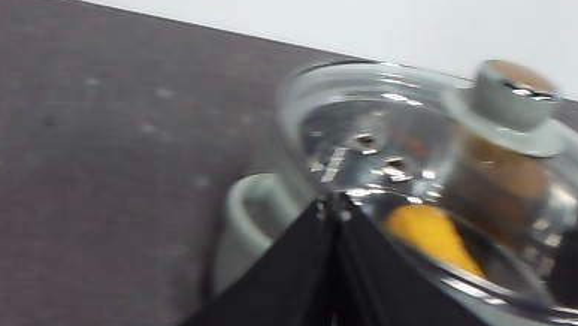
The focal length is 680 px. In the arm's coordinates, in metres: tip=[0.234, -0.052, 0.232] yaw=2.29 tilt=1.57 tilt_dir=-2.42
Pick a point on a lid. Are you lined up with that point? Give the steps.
Lid: at (551, 243)
Going straight down, the gripper lands: below the picture
Error right in the picture: about 0.194 m
Error up in the picture: about 0.267 m
Picture right, in the arm's axes = (cos(yaw), sin(yaw)) = (cos(2.29), sin(2.29)) = (-0.659, 0.752)
Picture up, in the arm's axes = (-sin(yaw), cos(yaw)) = (-0.752, -0.659)
Move = error right * picture right + error up * picture up = 0.194 * (-0.659, 0.752) + 0.267 * (-0.752, -0.659) = (-0.329, -0.030) m
Goal = tip + move = (0.234, -0.052) + (-0.329, -0.030) = (-0.095, -0.082) m
Distance to move = sqrt((-0.329)^2 + (-0.030)^2) = 0.330 m
Lined up (within 0.02 m)? 0.330 >= 0.02, so no
